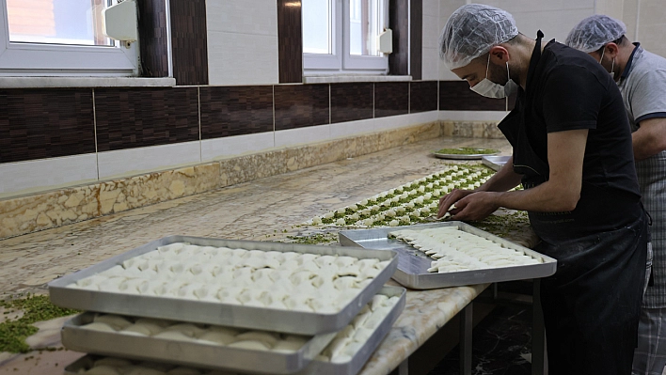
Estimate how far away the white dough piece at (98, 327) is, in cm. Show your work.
Endpoints: (81, 326), (116, 330)
Physical size ~ 4.9 cm
Apparent size = sqrt((116 - 81)**2 + (330 - 326)**2) = 35 px
Focal length ~ 610 px
Depth = focal length * physical size / apparent size = 610 * 4.9 / 35 = 85.4 cm
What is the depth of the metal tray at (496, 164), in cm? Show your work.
Endpoints: (482, 158), (511, 158)
Physical size ~ 15.3 cm
Apparent size = 511 - 482 = 29 px
Depth = focal length * physical size / apparent size = 610 * 15.3 / 29 = 321.8 cm
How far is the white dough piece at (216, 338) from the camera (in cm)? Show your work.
Endpoints: (199, 337), (234, 339)
Physical size ~ 4.8 cm
Apparent size = sqrt((234 - 199)**2 + (339 - 337)**2) = 35 px
Depth = focal length * physical size / apparent size = 610 * 4.8 / 35 = 83.7 cm
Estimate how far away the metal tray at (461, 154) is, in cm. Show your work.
Endpoints: (432, 153), (496, 153)
Physical size ~ 35.3 cm
Apparent size = 496 - 432 = 64 px
Depth = focal length * physical size / apparent size = 610 * 35.3 / 64 = 336.5 cm
